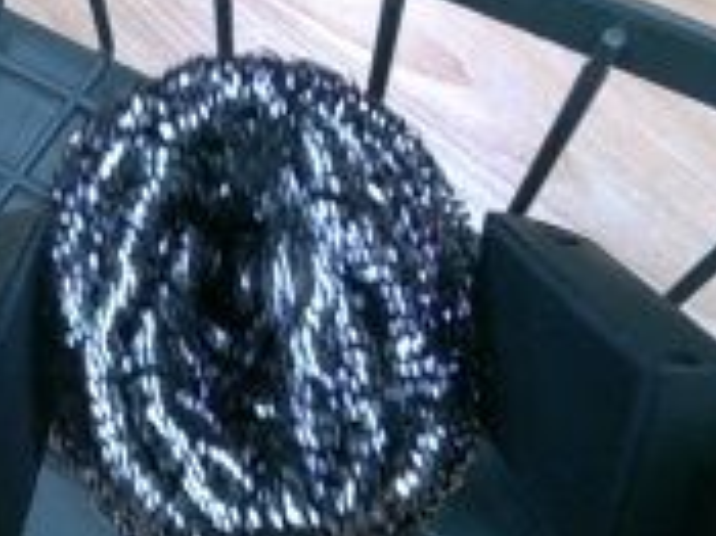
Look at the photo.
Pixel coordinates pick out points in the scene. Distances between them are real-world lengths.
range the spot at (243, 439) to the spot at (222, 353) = 0.9 centimeters
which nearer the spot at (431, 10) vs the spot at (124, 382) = The spot at (124, 382)
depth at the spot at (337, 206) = 9.3 centimeters
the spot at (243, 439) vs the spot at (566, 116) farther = The spot at (566, 116)
